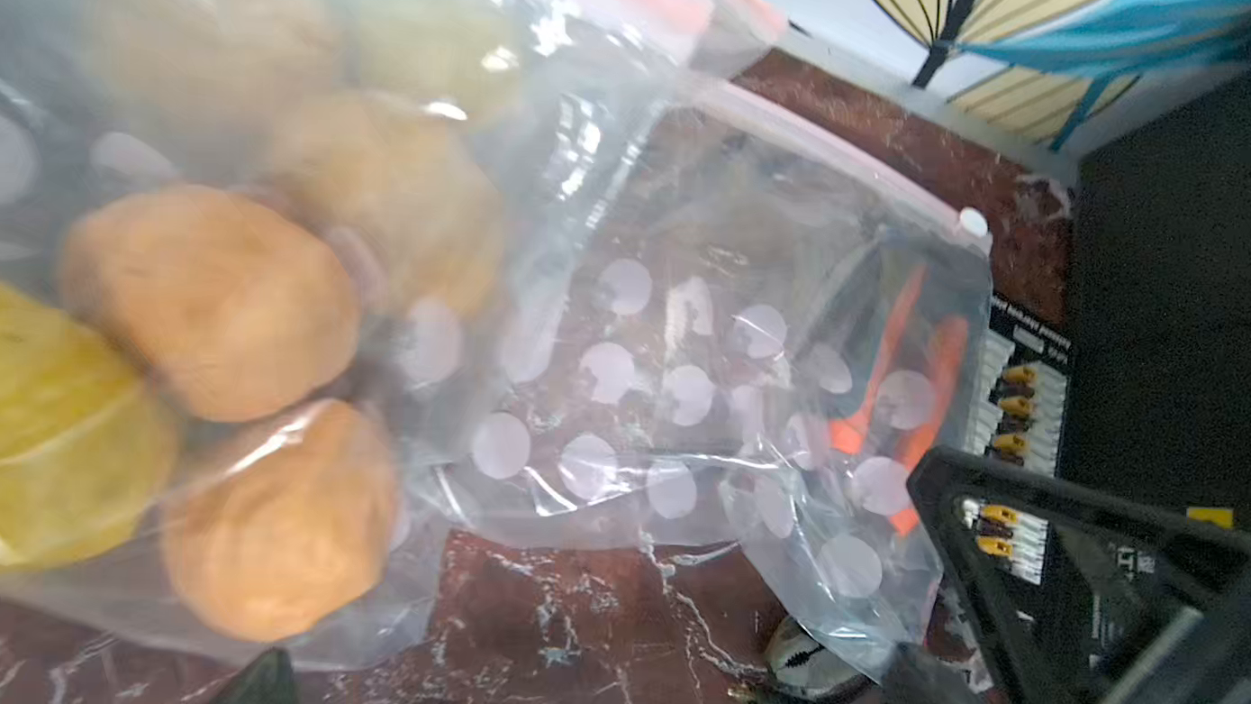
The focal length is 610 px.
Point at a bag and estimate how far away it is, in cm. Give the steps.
Location: (744, 371)
Edges: (685, 542), (829, 135)
Size in pixels = sqrt((829 - 685)^2 + (542 - 135)^2) = 432 px
True size ≈ 20.2 cm
Distance from the camera = focal length * true size / size in pixels = 610 * 20.2 / 432 = 28.5 cm
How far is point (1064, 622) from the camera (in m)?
0.29
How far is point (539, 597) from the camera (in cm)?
24.6
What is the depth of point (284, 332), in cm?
16.1
